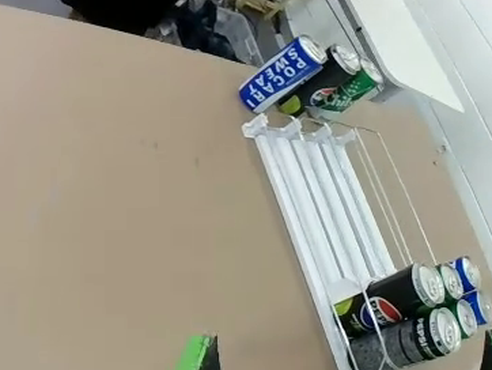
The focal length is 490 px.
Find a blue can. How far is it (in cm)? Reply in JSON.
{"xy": [301, 57], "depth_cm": 64.2}
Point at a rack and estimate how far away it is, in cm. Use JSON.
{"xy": [343, 250], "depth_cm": 69.7}
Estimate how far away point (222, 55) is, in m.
2.091
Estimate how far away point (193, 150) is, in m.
0.588
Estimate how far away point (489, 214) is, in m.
1.958
